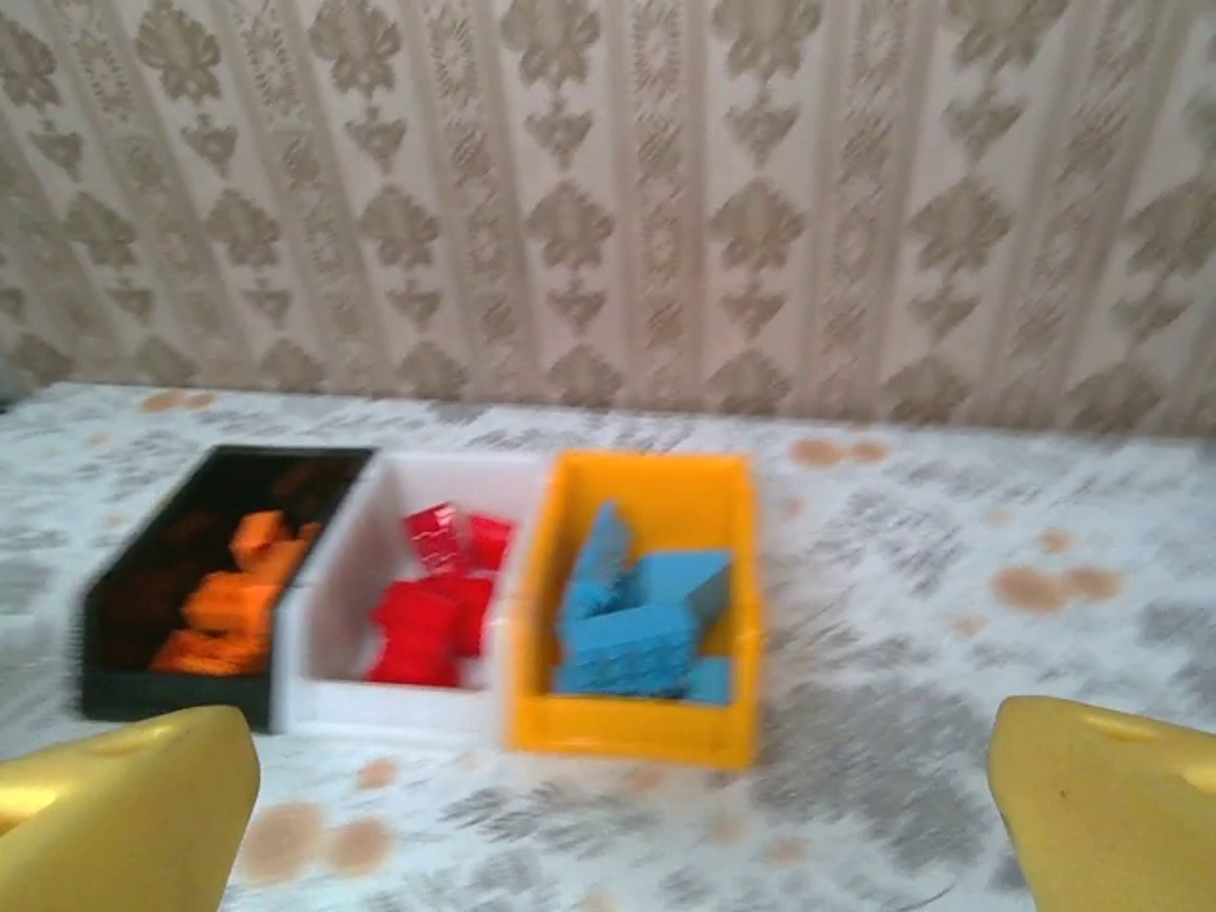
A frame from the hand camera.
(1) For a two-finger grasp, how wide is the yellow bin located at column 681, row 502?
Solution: 12.2 cm
